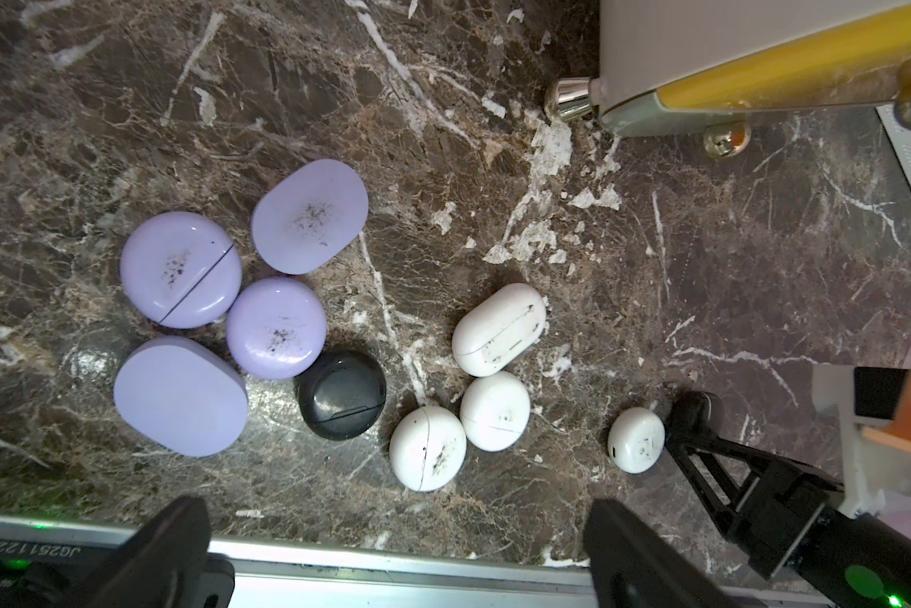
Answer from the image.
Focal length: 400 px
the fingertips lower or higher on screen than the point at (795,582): Higher
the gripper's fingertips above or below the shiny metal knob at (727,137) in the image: Below
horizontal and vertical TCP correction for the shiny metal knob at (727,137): Right: 19 cm, then up: 6 cm
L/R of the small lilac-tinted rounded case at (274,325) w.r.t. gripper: Left
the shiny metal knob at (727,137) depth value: 23 cm
